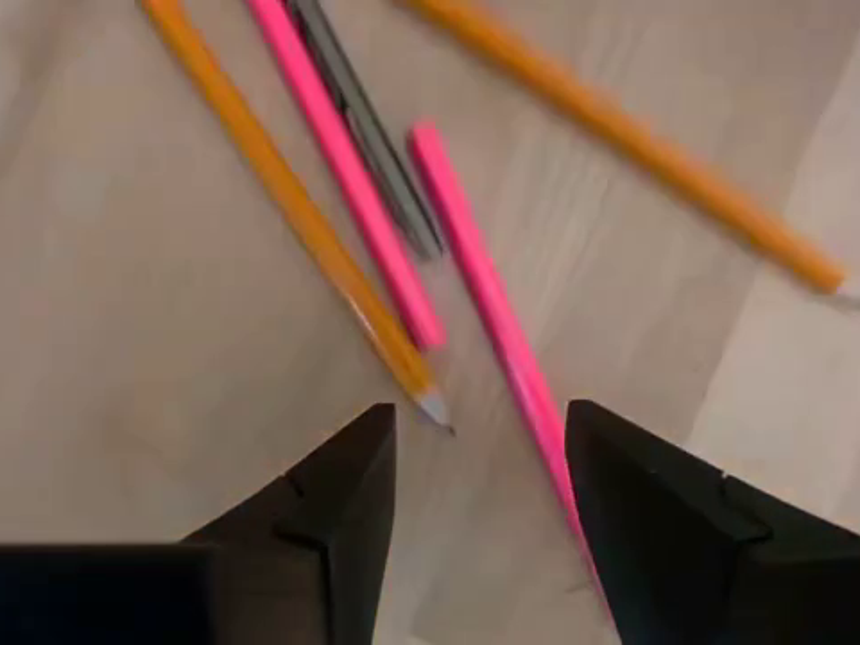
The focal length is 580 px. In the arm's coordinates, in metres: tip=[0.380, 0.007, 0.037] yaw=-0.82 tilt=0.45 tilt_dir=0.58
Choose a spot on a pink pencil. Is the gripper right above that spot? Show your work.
Pink pencil: pixel (387, 249)
Spot straight below the gripper: (451, 410)
Error right in the image ≈ -0.017 m
Error up in the image ≈ 0.040 m
Image right, in the arm's axes = (cos(yaw), sin(yaw)) = (cos(-0.82), sin(-0.82)) = (0.682, -0.731)
Image up, in the arm's axes = (-sin(yaw), cos(yaw)) = (0.731, 0.682)
Move = error right × image right + error up × image up = -0.017 × (0.682, -0.731) + 0.040 × (0.731, 0.682) = (0.018, 0.040) m
Target = tip + move = (0.380, 0.007) + (0.018, 0.040) = (0.398, 0.047) m
Length of the move = √(0.018² + 0.040²) = 0.044 m
Lined up (within 0.02 m)? 0.044 ≥ 0.02, so no
